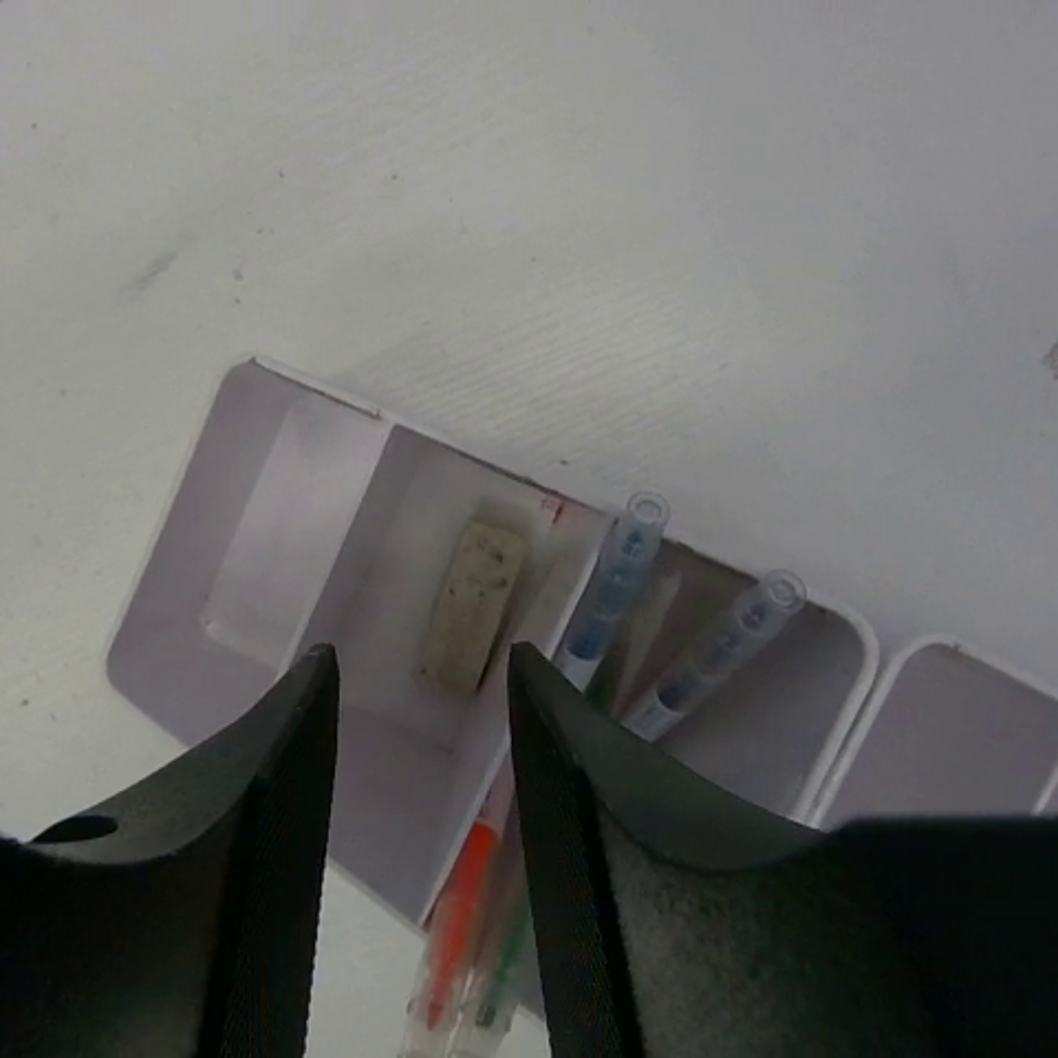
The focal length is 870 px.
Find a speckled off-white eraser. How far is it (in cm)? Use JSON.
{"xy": [486, 567], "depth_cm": 27.2}
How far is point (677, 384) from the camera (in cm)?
27.9
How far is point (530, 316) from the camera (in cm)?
28.1
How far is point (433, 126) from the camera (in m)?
0.279
